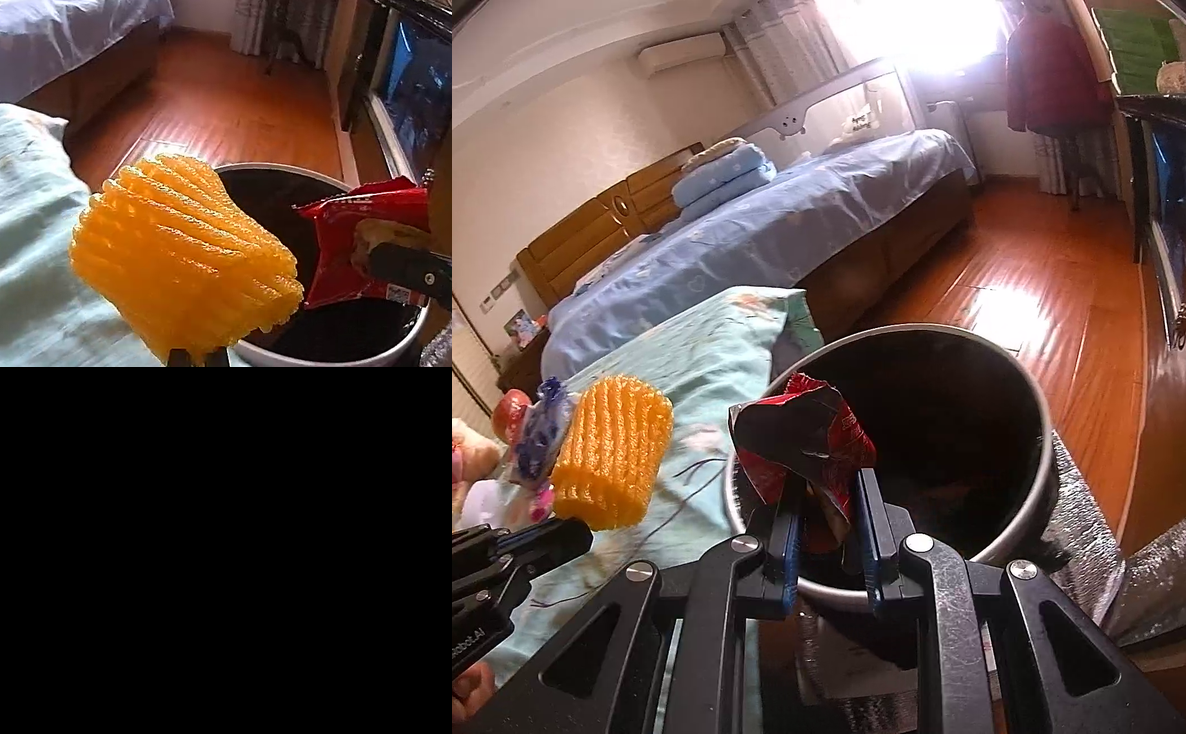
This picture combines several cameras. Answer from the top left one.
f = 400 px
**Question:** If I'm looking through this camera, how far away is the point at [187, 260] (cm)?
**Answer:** 11 cm

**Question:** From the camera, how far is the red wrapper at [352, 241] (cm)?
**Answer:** 18 cm

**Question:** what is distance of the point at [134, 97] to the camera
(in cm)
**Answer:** 159 cm

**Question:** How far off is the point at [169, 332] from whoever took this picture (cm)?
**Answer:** 11 cm

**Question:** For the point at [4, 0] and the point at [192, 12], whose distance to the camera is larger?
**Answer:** the point at [192, 12]

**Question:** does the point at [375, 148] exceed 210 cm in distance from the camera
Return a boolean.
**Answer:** false

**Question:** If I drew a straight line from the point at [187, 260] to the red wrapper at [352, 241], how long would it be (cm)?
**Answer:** 10 cm

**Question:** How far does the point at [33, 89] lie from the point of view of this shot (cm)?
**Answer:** 83 cm

